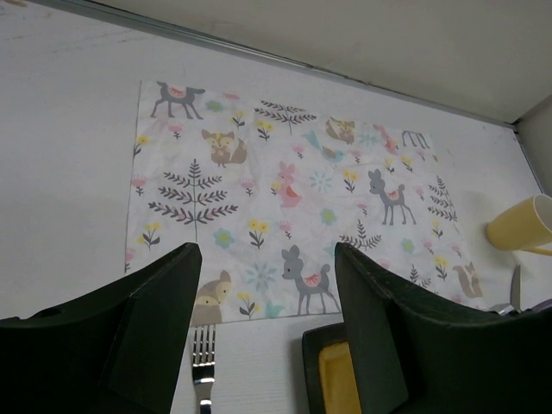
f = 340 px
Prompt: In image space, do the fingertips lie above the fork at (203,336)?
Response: Yes.

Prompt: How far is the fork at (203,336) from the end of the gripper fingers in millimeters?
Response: 265mm.

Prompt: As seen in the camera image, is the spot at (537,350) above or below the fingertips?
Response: Below.

